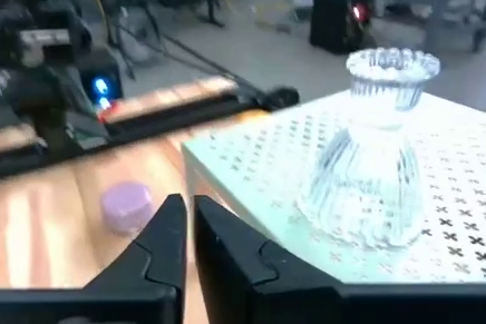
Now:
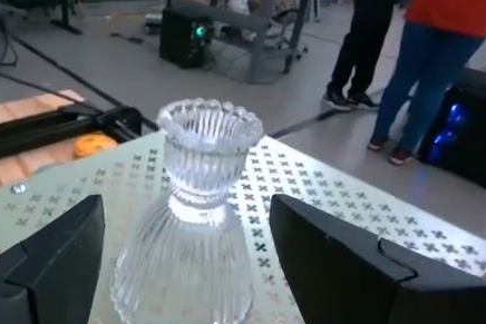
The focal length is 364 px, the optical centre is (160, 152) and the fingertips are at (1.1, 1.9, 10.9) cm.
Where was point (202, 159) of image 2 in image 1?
[384, 90]
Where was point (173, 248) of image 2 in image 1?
[353, 167]
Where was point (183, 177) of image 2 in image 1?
[366, 107]
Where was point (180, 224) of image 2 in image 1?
[362, 146]
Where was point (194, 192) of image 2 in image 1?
[375, 119]
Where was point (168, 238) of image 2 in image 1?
[349, 160]
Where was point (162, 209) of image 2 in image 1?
[343, 140]
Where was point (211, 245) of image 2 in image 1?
[389, 163]
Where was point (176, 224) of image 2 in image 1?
[359, 146]
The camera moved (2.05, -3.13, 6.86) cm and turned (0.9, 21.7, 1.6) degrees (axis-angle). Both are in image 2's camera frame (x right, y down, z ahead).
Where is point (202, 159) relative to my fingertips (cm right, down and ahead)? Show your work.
Same point in image 1: (384, 90)
Lens distortion: small
Corrected for the turn = (384, 90) rotated by (-0.9, -21.7, -1.6) degrees = (222, 100)
Disparity in y = 100 - 159 = -59 px
Pixels from centre = 100 - 152 = -52 px
Depth = (focal length · move down - pixels from centre · move ahead) / disparity = (364 · (-3.13) - (-52) · 6.86) / (-59) = (-1139.32 - (-356.72)) / (-59) = -782.6 / (-59) = 13.3 cm
Right of the camera = (x - centre x) · depth / focal length = (202 - 160) · 13.3 / 364 = 1.5 cm
Down from the camera = (y - centre y) · depth / focal length = (159 - 152) · 13.3 / 364 = 0.3 cm
From the fingertips = (right, down, depth) - fingertips = (1.5, 0.3, 13.3) - (1.1, 1.9, 10.9) = (0.4, -1.6, 2.4) cm
Is that point where the fingertips would close? no
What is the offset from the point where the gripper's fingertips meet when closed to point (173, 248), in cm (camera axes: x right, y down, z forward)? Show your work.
Same point in image 1: (353, 167)
Lens distortion: small
Corrected for the turn = (353, 167) rotated by (-0.9, -21.7, -1.6) degrees = (200, 168)
Disparity in y = 168 - 248 = -80 px
Pixels from centre = 168 - 152 = 16 px
Depth = (focal length · move down - pixels from centre · move ahead) / disparity = (364 · (-3.13) - 16 · 6.86) / (-80) = (-1139.32 - 109.76) / (-80) = -1249.08 / (-80) = 15.6 cm
Right of the camera = (x - centre x) · depth / focal length = (173 - 160) · 15.6 / 364 = 0.6 cm
Down from the camera = (y - centre y) · depth / focal length = (248 - 152) · 15.6 / 364 = 4.1 cm
From the fingertips = (right, down, depth) - fingertips = (0.6, 4.1, 15.6) - (1.1, 1.9, 10.9) = (-0.5, 2.2, 4.7) cm
Is that point where the fingertips would close? no
